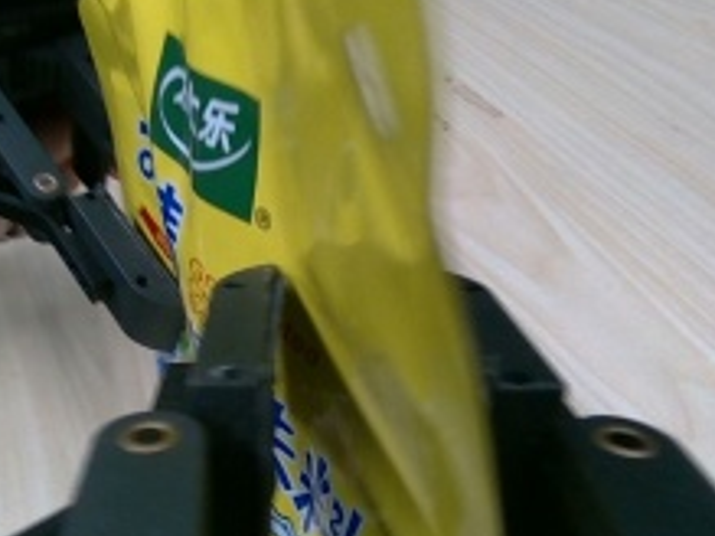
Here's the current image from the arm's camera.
Of the surface at [713, 276] and the surface at [618, 80], the more remote from the camera is the surface at [618, 80].
The surface at [256, 370] sits 7.4cm from the camera.
Given the surface at [53, 390] and the surface at [625, 148], the farther one from the lens is the surface at [625, 148].
The range from the camera to the surface at [73, 145] is 22.9cm.
Relative to the camera, the surface at [674, 341] sits at a depth of 26.1cm.
